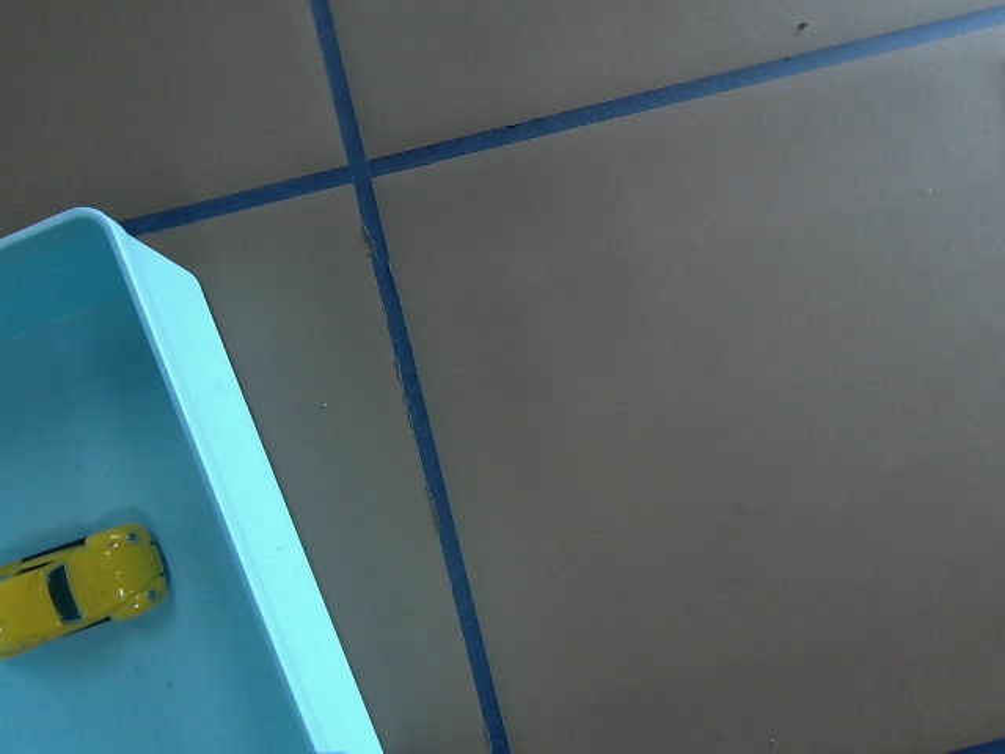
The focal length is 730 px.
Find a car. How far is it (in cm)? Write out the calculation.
Pixel: (96, 580)
Edges: (62, 545), (88, 627)
Size in pixels = √((88 - 62)² + (627 - 545)²) = 86 px
Real size ≈ 4.7 cm
Distance from the camera = focal length · real size / size in pixels = 730 · 4.7 / 86 = 39.9 cm
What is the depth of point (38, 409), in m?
0.401
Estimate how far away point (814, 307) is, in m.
0.407
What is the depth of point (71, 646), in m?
0.403
